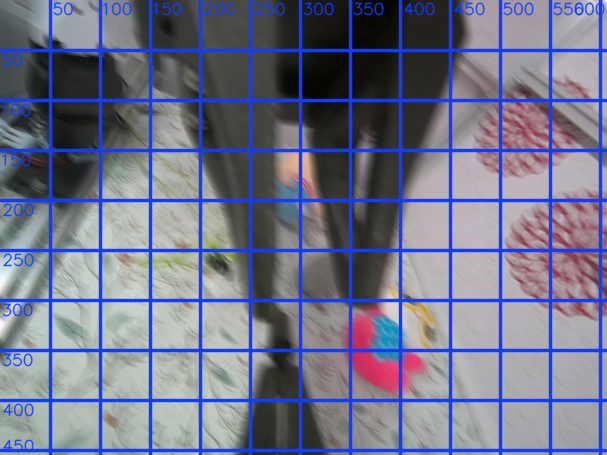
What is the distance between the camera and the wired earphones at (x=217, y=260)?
around 16.9 inches
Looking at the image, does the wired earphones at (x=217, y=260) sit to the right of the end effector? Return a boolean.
false
